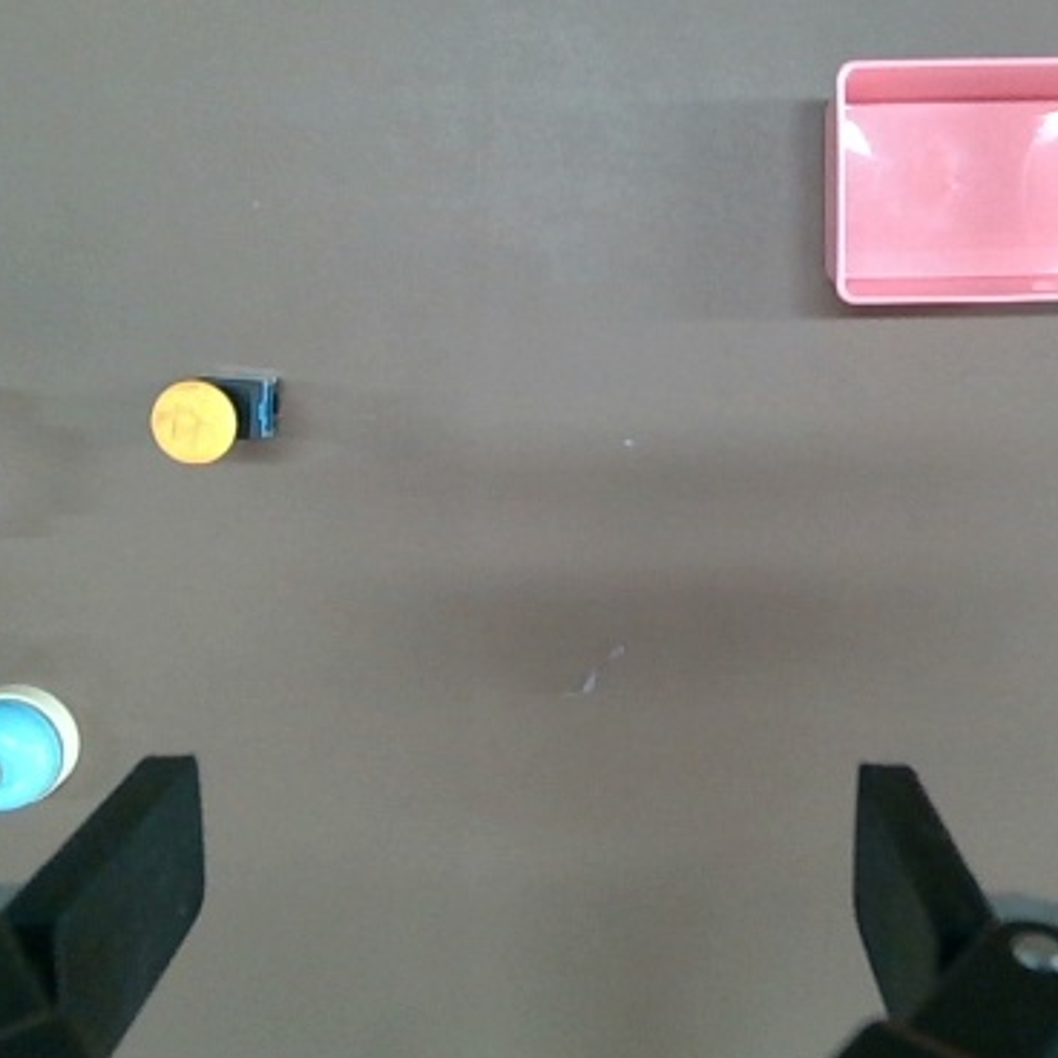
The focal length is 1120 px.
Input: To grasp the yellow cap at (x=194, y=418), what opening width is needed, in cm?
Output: 3.8 centimeters.
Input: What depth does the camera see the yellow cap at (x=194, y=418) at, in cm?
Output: 51.1 centimeters.
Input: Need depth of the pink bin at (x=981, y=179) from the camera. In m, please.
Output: 0.572 meters.
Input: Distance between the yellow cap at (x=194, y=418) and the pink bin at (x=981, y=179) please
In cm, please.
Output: 40.6 centimeters.
